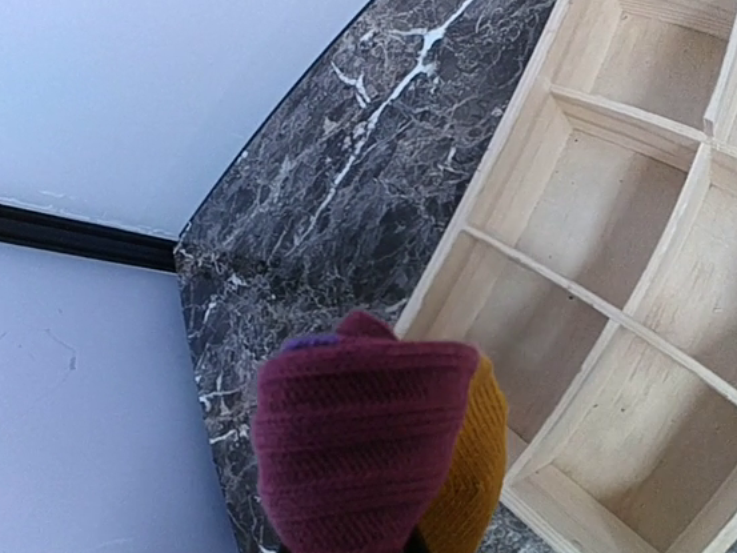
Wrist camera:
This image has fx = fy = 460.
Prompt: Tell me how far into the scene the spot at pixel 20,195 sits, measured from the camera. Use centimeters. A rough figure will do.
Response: About 38 centimeters

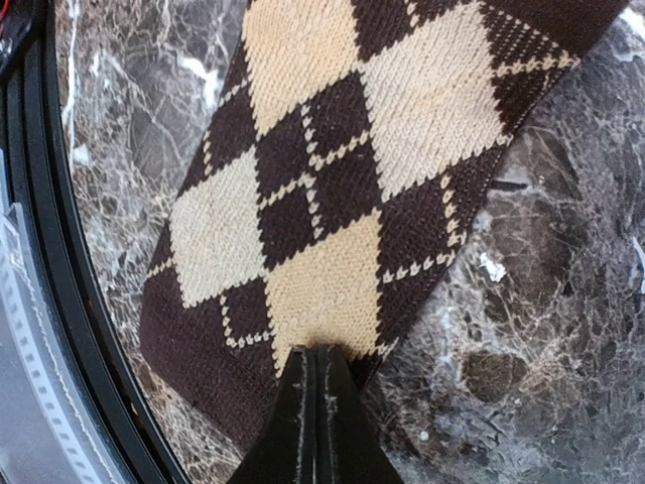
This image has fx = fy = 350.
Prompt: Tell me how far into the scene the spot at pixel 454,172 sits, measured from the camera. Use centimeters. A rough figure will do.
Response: About 7 centimeters

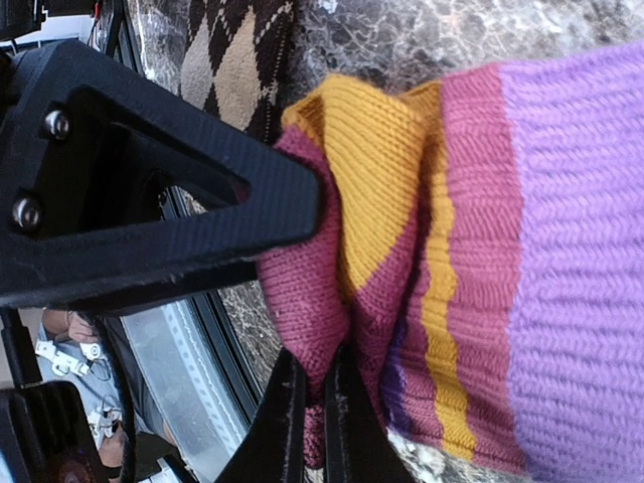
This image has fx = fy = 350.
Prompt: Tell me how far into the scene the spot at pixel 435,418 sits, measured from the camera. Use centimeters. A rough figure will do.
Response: About 7 centimeters

